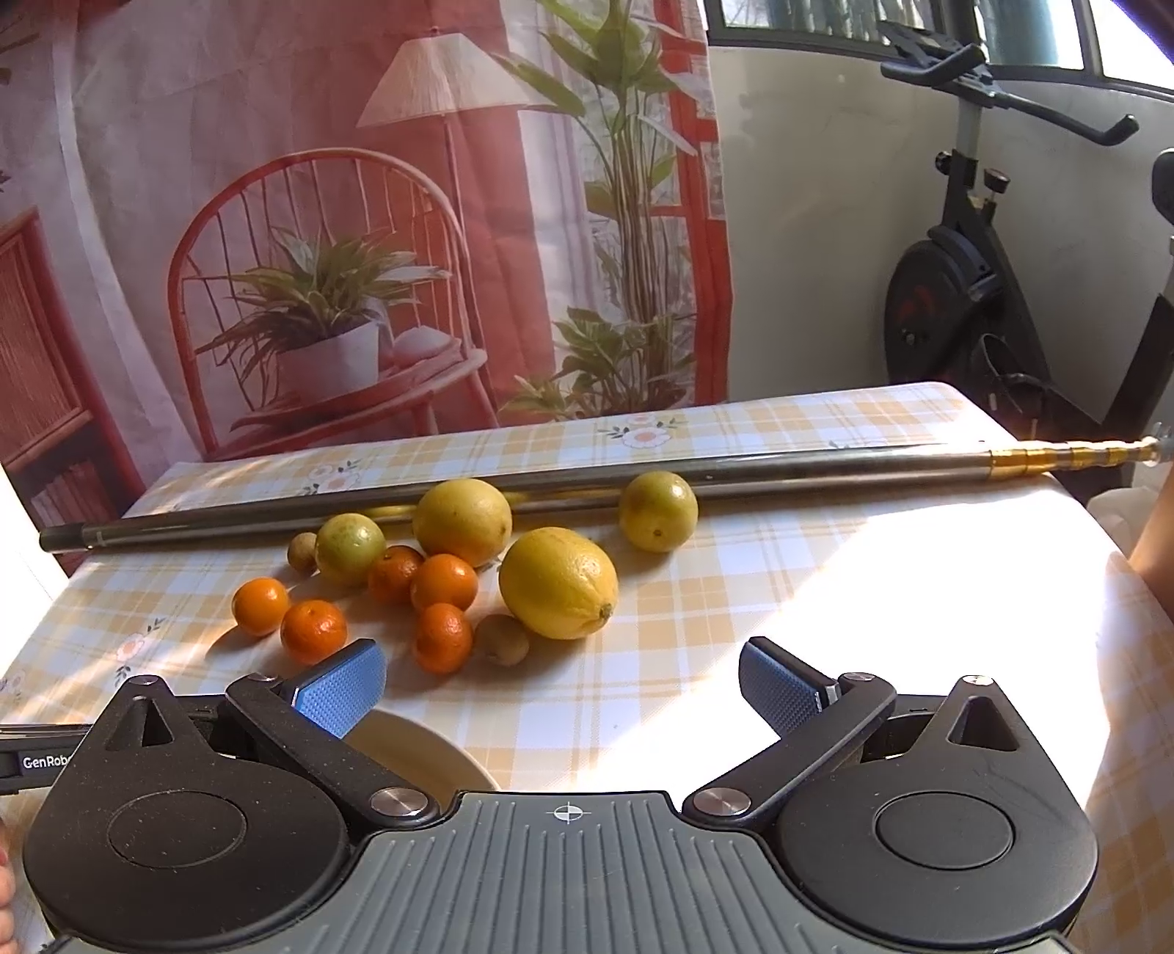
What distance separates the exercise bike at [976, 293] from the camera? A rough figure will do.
about 0.74 metres

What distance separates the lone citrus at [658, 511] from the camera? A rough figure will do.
about 0.30 metres

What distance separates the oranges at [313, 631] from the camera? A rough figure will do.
about 0.27 metres

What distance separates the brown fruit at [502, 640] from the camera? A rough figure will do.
about 0.27 metres

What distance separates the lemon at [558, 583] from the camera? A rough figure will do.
about 0.26 metres

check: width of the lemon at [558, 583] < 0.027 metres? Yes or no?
no

